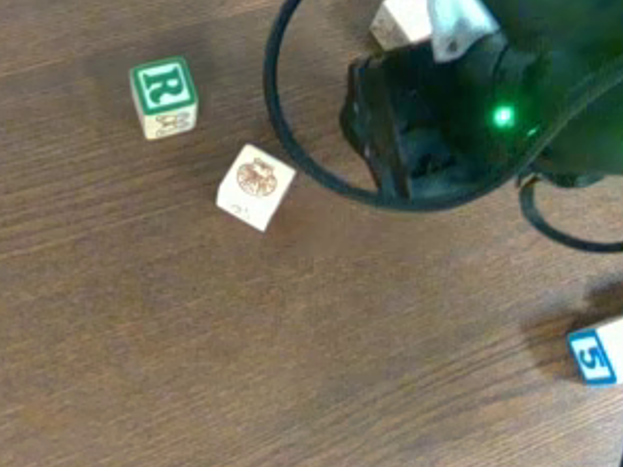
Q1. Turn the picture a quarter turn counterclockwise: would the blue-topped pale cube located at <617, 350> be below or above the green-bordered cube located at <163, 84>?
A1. Above.

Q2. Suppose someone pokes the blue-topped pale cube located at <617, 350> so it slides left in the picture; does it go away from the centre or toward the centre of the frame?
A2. Toward the centre.

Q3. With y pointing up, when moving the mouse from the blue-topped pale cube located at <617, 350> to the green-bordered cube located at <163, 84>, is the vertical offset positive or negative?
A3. Positive.

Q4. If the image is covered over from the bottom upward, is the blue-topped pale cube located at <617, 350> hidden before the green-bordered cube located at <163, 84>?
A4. Yes.

